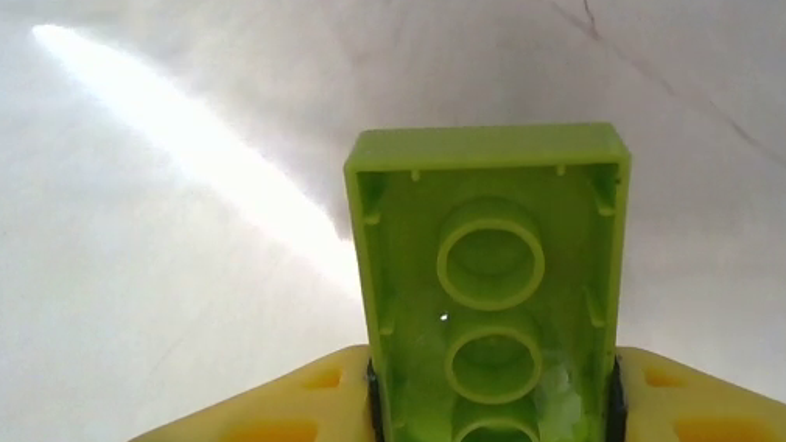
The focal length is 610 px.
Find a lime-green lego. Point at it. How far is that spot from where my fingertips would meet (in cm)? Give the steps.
Where the fingertips would meet: at (494, 383), depth ≈ 9.3 cm
Lime-green lego: at (489, 228), depth ≈ 7.7 cm
Ahead = object depth - fingertip depth = 7.7 - 9.3 = -1.6 cm
Right of the fingertips ≈ -0.1 cm
Down from the fingertips ≈ -2.6 cm
Total distance = sqrt(ahead^2 + right^2 + down^2) = sqrt((-1.6)^2 + (-0.1)^2 + (-2.6)^2) = 3.1 cm
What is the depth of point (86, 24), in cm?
9.8
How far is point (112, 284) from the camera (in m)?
0.12
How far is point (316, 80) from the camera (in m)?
0.10
